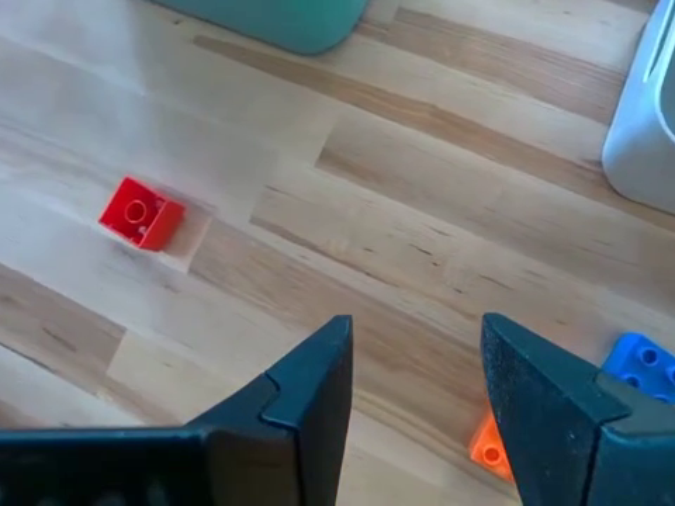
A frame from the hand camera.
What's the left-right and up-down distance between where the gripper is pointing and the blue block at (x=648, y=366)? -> Right 12.1 cm, down 7.3 cm.
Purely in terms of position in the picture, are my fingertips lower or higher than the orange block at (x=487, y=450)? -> Higher.
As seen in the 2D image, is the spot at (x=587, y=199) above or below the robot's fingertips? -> Above.
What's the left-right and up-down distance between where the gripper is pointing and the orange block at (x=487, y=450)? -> Right 4.3 cm, down 11.5 cm.
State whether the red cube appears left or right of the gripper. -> Left.
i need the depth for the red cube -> Roughly 26.9 cm.
